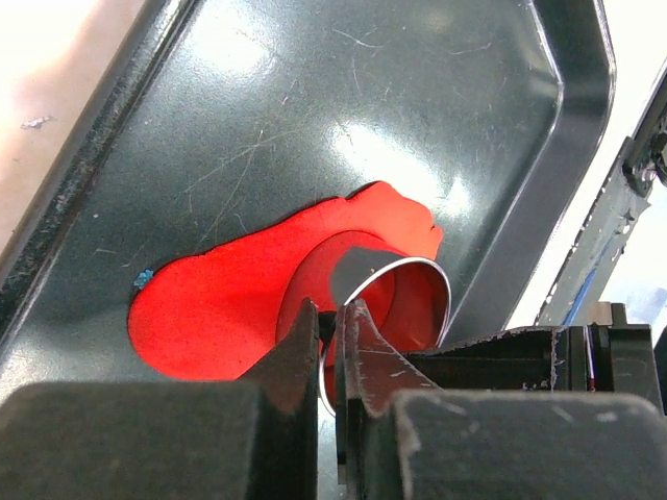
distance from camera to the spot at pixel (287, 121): 149 mm
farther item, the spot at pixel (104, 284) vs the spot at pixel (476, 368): The spot at pixel (476, 368)
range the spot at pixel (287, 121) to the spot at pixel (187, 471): 132 mm
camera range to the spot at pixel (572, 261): 377 mm
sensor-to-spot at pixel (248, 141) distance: 142 mm
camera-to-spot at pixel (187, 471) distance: 30 mm
